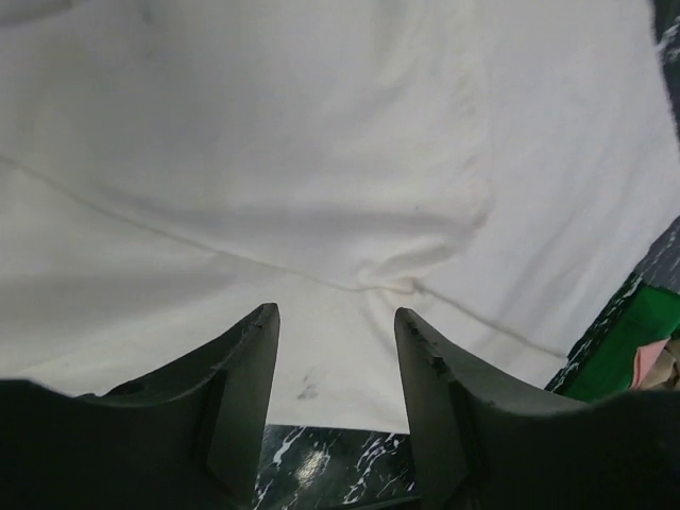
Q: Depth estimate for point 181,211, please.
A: 16.2 cm.
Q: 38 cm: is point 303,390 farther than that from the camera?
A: No.
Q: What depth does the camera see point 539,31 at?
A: 21.9 cm.
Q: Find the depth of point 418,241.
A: 25.0 cm.
